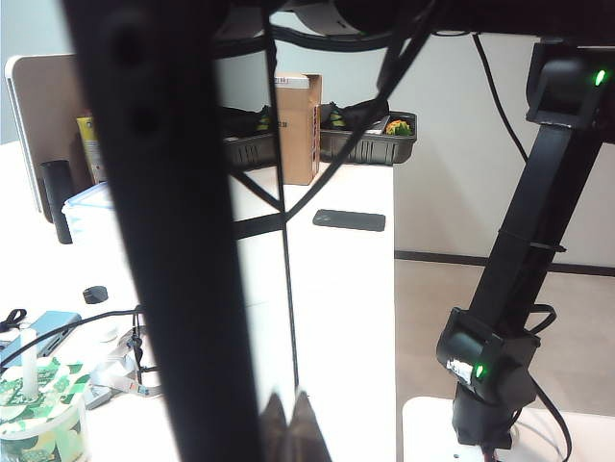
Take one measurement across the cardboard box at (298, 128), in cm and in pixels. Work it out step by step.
Physical size: about 29.8 cm
Edges: (298, 73), (298, 184)
Size in pixels = 184 - 73 = 111 px
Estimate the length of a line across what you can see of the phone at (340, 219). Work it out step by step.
Physical size: about 16.2 cm
Edges: (314, 217), (384, 223)
Size in pixels = sqrt((384 - 314)^2 + (223 - 217)^2) = 70 px
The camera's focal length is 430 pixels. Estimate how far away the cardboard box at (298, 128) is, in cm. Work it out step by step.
Depth = focal length * physical size / size in pixels = 430 * 29.8 / 111 = 115.4 cm
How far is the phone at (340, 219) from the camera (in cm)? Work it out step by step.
Depth = focal length * physical size / size in pixels = 430 * 16.2 / 70 = 99.5 cm
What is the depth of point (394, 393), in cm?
52.5
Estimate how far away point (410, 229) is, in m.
2.265
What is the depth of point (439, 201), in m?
2.181
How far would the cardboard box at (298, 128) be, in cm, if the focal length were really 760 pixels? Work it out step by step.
Depth = focal length * physical size / size in pixels = 760 * 29.8 / 111 = 204.0 cm
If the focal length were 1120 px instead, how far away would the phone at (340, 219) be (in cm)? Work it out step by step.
Depth = focal length * physical size / size in pixels = 1120 * 16.2 / 70 = 259.2 cm
